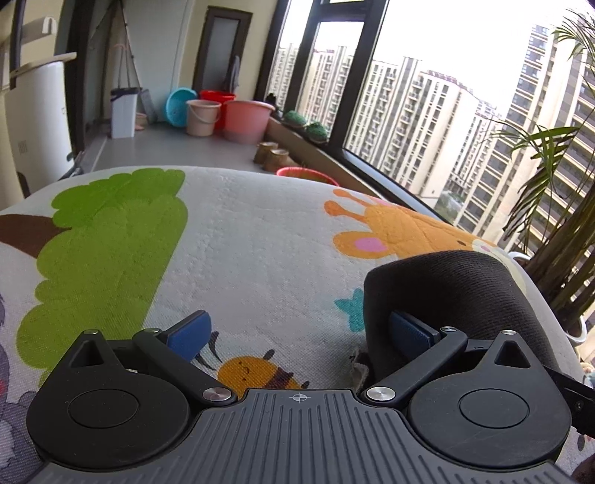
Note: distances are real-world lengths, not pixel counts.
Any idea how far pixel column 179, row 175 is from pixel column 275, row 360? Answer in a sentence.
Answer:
That's roughly 22.6 cm.
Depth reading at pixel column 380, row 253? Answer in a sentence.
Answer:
That's 26.3 cm.
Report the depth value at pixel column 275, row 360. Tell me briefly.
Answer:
15.1 cm from the camera.
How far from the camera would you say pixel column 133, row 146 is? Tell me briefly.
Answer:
162.0 cm.
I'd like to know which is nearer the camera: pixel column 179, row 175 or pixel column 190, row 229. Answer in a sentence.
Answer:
Pixel column 190, row 229 is nearer the lens.
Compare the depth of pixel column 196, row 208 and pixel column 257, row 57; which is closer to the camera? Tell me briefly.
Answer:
Pixel column 196, row 208, by the look of it.
